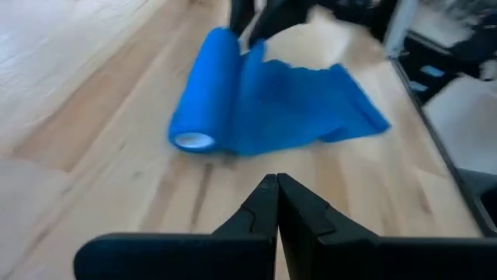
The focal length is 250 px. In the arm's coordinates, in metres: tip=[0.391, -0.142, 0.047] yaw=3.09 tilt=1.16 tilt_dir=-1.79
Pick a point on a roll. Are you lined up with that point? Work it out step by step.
Roll: at (203, 109)
Going straight down, the gripper lands at: (233, 235)
Error right in the image ≈ -0.034 m
Error up in the image ≈ 0.061 m
Image right, in the arm's axes = (cos(yaw), sin(yaw)) = (cos(3.09), sin(3.09)) = (-0.999, 0.052)
Image up, in the arm's axes = (-sin(yaw), cos(yaw)) = (-0.052, -0.999)
Move = error right · image right + error up · image up = -0.034 · (-0.999, 0.052) + 0.061 · (-0.052, -0.999) = (0.031, -0.063) m
Goal = tip + move = (0.391, -0.142) + (0.031, -0.063) = (0.422, -0.205) m
Length of the move = √(0.031² + (-0.063)²) = 0.070 m
Lined up (within 0.02 m)? 0.070 ≥ 0.02, so no
